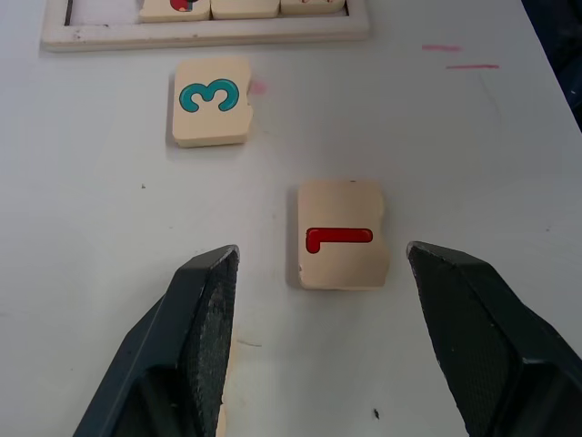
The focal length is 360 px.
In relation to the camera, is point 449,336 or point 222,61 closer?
point 449,336

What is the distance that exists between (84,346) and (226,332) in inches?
1.95

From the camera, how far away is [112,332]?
102mm

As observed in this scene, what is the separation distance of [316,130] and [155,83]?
2.47 inches

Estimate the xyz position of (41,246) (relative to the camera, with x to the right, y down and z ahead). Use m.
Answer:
(-0.077, 0.009, 0.109)

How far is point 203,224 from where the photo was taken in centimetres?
11.6

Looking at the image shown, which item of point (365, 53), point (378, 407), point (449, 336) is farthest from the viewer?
point (365, 53)

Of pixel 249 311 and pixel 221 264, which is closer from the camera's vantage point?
pixel 221 264

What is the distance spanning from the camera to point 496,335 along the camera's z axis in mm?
61

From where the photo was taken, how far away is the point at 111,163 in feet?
0.40

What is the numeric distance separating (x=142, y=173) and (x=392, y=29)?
11.6 cm

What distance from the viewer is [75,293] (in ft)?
0.34

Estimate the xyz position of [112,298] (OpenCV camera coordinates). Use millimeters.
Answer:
(-53, 24, 105)

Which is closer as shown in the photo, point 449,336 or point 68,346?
point 449,336

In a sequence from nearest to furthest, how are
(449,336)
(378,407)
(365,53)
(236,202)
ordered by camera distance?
(449,336) < (378,407) < (236,202) < (365,53)

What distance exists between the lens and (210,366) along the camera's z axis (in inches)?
2.66

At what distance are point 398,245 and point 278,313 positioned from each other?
0.145 ft

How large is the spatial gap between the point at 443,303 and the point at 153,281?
0.08 m

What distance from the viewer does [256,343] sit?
104 millimetres

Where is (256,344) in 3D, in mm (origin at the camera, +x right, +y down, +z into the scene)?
(-10, 37, 103)

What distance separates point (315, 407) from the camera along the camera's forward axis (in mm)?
98

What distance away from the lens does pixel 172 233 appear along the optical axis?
114 millimetres

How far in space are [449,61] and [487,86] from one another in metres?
0.02
